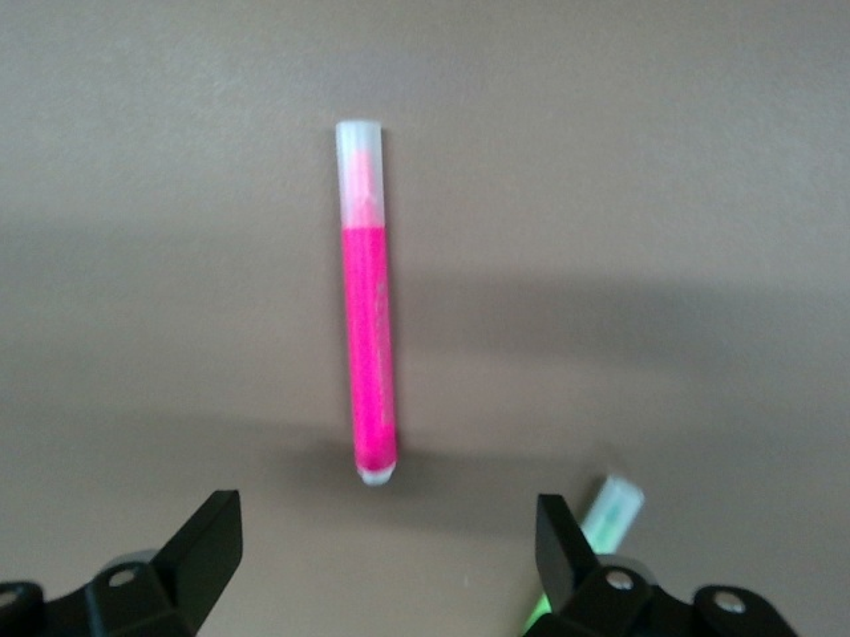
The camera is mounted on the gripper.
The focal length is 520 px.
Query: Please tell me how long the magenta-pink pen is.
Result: 0.133 metres
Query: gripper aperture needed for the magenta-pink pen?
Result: 0.015 metres
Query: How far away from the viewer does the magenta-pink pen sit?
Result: 0.173 metres
